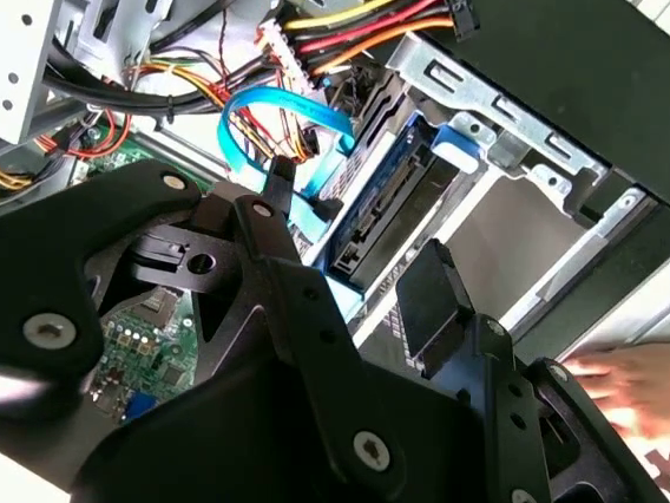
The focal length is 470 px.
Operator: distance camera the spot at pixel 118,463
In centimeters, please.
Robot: 5.6 centimeters
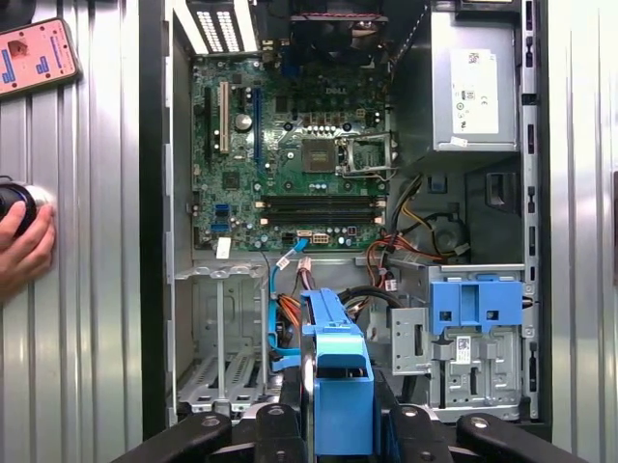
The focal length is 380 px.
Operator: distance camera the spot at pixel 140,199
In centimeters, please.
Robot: 32.0 centimeters
